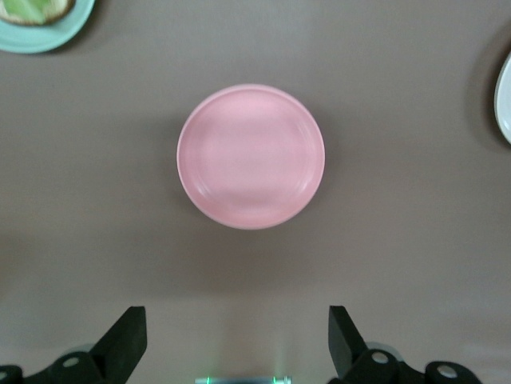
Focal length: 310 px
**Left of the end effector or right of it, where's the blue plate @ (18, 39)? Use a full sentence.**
Measured against the claw, the blue plate @ (18, 39) lies left.

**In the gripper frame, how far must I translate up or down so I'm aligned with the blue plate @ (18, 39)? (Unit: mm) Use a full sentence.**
The TCP, moving up or down in the end effector's frame to center on the blue plate @ (18, 39), needs to go 224 millimetres up.

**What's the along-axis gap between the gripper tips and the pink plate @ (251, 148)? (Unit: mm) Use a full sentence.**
Only counting the approach direction, the pink plate @ (251, 148) is forward of the fingertip plane by 274 millimetres.

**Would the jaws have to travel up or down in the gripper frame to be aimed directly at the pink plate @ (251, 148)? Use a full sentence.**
In the gripper's own frame, the vertical direction toward the pink plate @ (251, 148) is up.

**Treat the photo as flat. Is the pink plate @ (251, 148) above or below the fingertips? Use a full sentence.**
The pink plate @ (251, 148) appears above the fingertips in the photo.

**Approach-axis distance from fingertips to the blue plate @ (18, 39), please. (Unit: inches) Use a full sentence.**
The gripper's remaining advance to be level with the blue plate @ (18, 39) is 8.3 inches.

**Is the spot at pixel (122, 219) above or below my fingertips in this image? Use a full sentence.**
In the image, the spot at pixel (122, 219) is above the fingertips.

